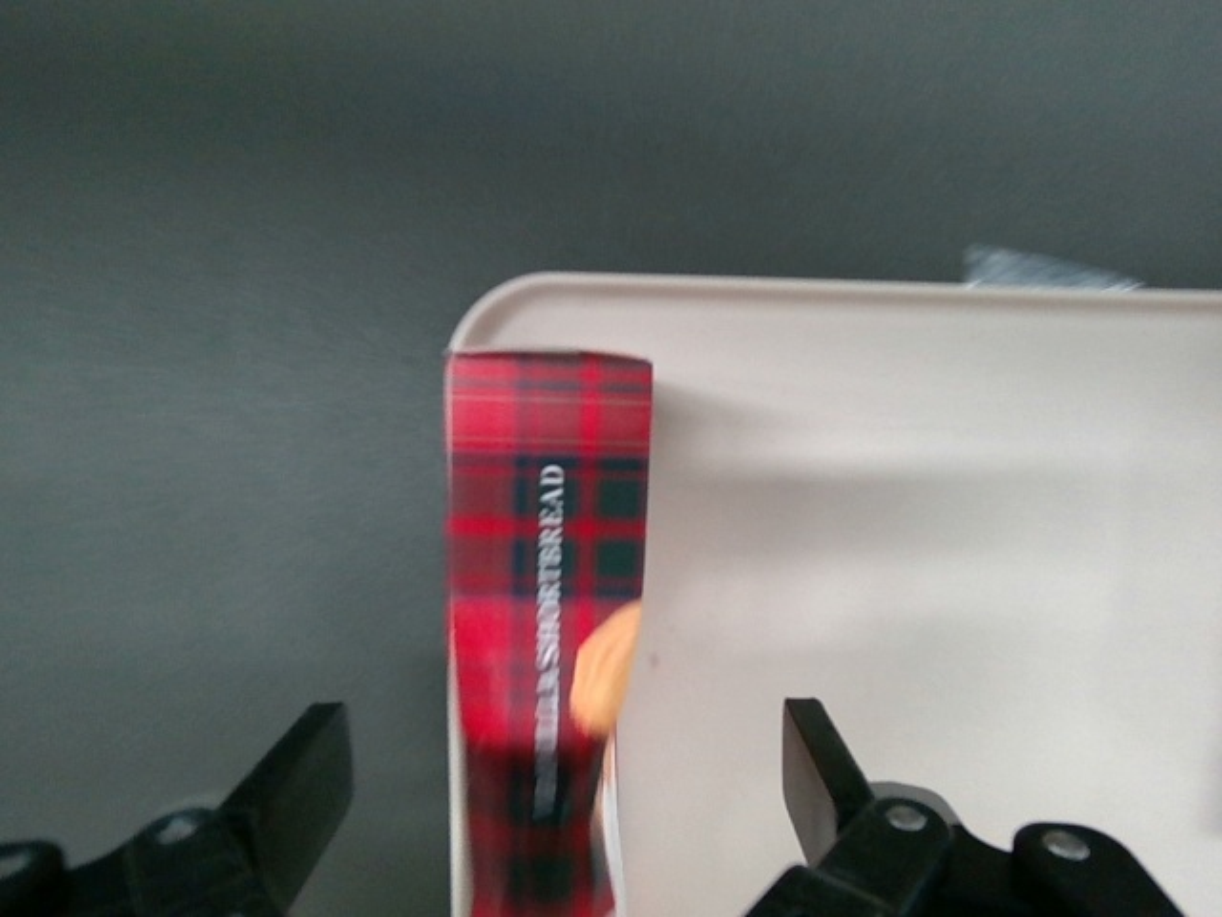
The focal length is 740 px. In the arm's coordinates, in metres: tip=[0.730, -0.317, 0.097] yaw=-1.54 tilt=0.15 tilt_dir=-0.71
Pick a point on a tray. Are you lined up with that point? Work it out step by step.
Tray: pixel (936, 501)
Going straight down, the gripper lands at: (561, 705)
Error right in the picture ≈ 0.135 m
Error up in the picture ≈ 0.034 m
Picture right, in the arm's axes = (cos(yaw), sin(yaw)) = (cos(-1.54), sin(-1.54)) = (0.031, -1.000)
Picture up, in the arm's axes = (-sin(yaw), cos(yaw)) = (1.000, 0.031)
Move = error right × picture right + error up × picture up = 0.135 × (0.031, -1.000) + 0.034 × (1.000, 0.031) = (0.038, -0.134) m
Target = tip + move = (0.730, -0.317) + (0.038, -0.134) = (0.768, -0.451) m
Length of the move = √(0.038² + (-0.134)²) = 0.139 m
Lined up (within 0.02 m)? 0.139 ≥ 0.02, so no
